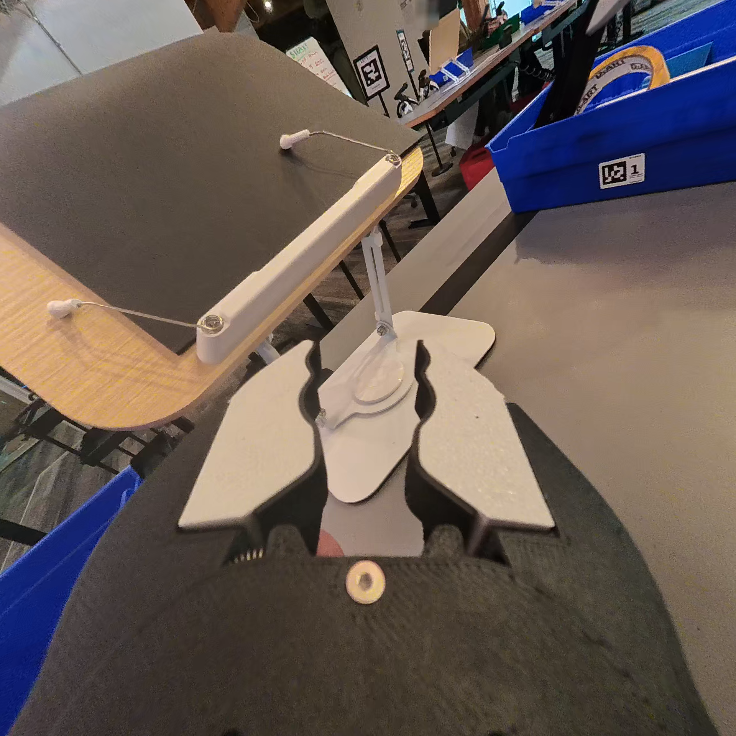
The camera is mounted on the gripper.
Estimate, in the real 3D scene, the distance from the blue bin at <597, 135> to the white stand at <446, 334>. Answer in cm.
Roughly 26.0 centimeters in a straight line.
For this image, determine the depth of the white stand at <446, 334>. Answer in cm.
About 34.3 centimeters.
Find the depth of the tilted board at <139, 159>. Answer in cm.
I'd say 22.6 centimeters.
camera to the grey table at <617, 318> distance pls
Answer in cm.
It's about 25.5 centimeters away.
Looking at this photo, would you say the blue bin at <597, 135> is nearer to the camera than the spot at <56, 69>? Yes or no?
Yes.
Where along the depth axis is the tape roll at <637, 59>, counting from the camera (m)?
That's 0.331 meters.
